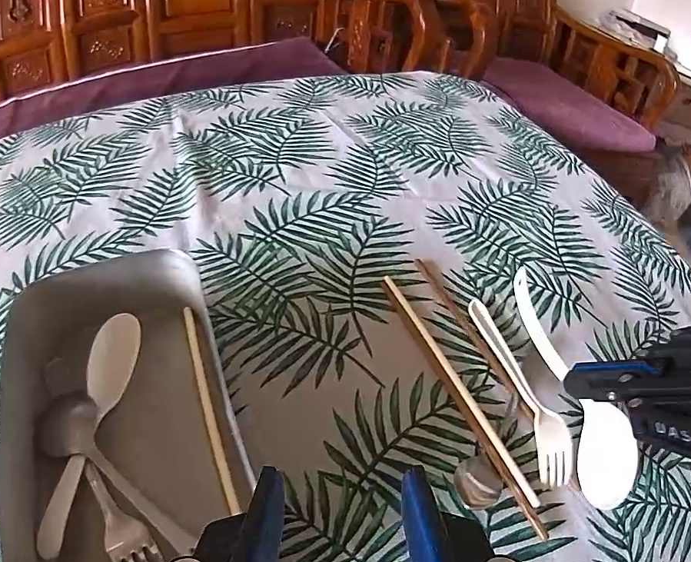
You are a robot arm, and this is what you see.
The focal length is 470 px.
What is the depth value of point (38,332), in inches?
9.8 inches
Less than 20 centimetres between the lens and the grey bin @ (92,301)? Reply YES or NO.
NO
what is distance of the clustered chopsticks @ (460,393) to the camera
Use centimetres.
27.8 centimetres
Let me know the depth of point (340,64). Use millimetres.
1067 millimetres
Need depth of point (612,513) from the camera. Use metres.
0.228 metres
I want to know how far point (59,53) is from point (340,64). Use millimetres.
717 millimetres
